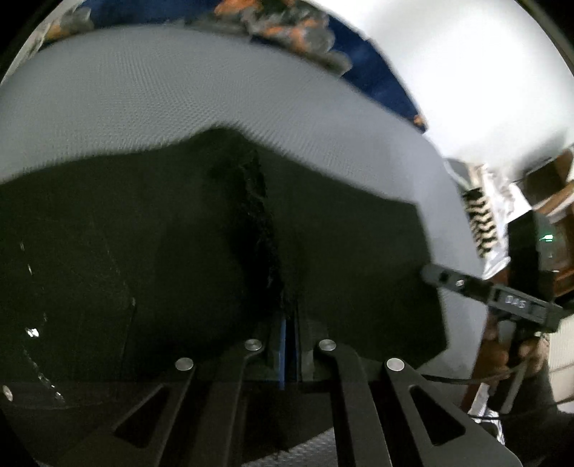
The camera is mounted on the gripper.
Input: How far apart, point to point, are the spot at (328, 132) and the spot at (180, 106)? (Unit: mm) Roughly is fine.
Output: 183mm
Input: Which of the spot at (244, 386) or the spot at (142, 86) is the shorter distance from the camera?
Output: the spot at (244, 386)
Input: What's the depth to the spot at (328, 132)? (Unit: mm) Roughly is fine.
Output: 258mm
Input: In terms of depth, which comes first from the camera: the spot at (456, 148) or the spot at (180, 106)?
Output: the spot at (180, 106)
